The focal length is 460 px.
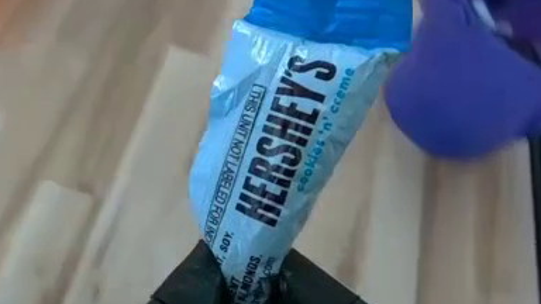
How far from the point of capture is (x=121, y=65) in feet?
1.137

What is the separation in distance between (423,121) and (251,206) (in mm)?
316

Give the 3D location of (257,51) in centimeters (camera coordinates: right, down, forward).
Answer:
(-0.3, -1.8, 8.6)

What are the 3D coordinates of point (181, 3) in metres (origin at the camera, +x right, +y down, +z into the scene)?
(-0.078, -0.128, 0.395)

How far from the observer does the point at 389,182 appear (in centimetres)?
36.6

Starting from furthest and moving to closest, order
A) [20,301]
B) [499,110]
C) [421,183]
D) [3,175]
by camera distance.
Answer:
[421,183] → [499,110] → [3,175] → [20,301]

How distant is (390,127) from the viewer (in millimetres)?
394

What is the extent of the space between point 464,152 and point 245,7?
21.8 centimetres

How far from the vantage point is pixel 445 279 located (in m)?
0.339

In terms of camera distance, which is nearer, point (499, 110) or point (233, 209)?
point (233, 209)

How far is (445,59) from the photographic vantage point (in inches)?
13.06

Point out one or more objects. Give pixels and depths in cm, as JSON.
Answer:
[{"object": "blue-white candy", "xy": [282, 155], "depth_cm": 8.3}]

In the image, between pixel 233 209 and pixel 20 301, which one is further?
pixel 20 301

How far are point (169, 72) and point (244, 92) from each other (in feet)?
0.933

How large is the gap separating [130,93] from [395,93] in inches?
8.33

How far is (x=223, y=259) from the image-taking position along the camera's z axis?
0.088m

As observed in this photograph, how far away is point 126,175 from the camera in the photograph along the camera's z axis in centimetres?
30.4

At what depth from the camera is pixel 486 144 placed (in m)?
0.371
